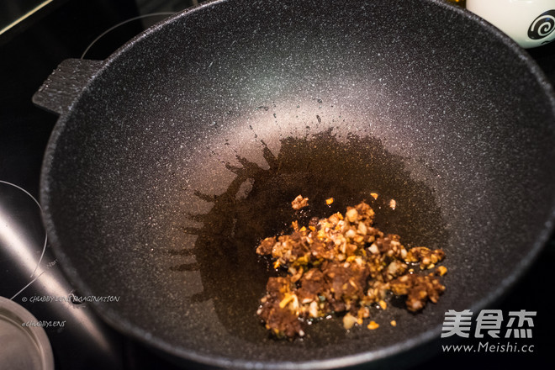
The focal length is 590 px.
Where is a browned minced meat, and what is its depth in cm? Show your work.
Position in the image: (342, 272)
Edges: (268, 282), (443, 256)
Span in the image = sqrt((443 - 268)^2 + (282 - 256)^2) = 177 px
Actual span ≈ 10.4 cm
Distance from the camera = focal length * actual span / span in the image = 590 * 10.4 / 177 = 34.7 cm
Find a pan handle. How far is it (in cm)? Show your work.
Position in the image: (66, 84)
Edges: (39, 106), (101, 60)
Span in the image = sqrt((101 - 39)^2 + (106 - 60)^2) = 77 px
Actual span ≈ 4.8 cm
Distance from the camera = focal length * actual span / span in the image = 590 * 4.8 / 77 = 36.8 cm
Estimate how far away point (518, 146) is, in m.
0.35
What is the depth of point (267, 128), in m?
0.44
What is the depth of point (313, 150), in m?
0.43
